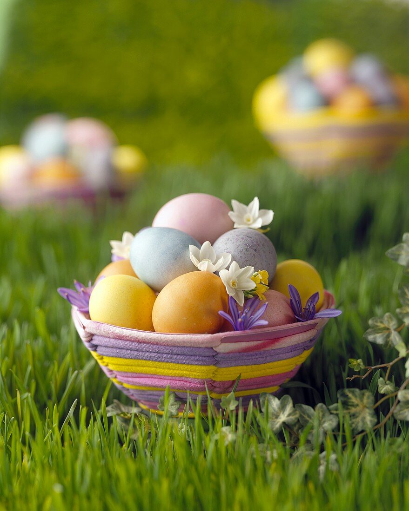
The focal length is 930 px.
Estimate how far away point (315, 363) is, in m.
0.73
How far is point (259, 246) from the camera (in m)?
0.66
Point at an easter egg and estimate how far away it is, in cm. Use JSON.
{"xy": [196, 216], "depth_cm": 69.5}
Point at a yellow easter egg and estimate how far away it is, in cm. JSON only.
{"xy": [191, 304], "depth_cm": 61.9}
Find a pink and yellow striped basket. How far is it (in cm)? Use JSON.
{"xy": [198, 358], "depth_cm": 61.3}
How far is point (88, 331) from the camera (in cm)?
63.5
